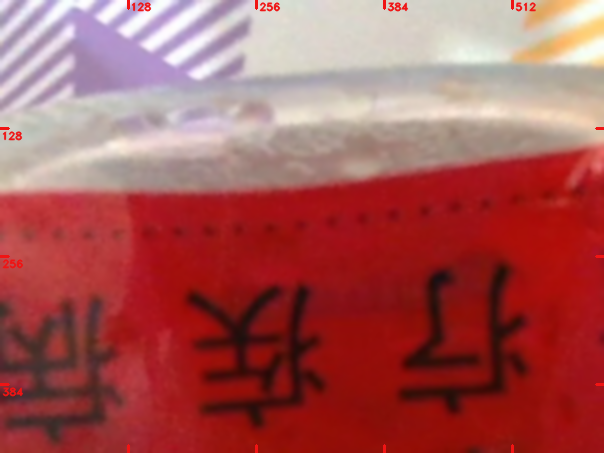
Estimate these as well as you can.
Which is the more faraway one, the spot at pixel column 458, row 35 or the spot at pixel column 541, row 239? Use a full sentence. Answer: Of the spot at pixel column 458, row 35 and the spot at pixel column 541, row 239, the camera is farther from the spot at pixel column 458, row 35.
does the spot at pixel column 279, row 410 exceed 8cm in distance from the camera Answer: nope
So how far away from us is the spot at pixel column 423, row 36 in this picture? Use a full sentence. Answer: Along the camera's viewing axis, the spot at pixel column 423, row 36 is 21.9cm out.
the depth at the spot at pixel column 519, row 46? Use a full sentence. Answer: From the look of it, the spot at pixel column 519, row 46 is 20.2cm from the camera.
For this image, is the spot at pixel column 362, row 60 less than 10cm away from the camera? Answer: nope
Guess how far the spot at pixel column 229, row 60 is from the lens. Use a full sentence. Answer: The spot at pixel column 229, row 60 has a depth from the camera of 27.0cm.
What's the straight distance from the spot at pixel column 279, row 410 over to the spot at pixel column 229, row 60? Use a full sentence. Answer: The spot at pixel column 279, row 410 and the spot at pixel column 229, row 60 are 22.8cm apart.
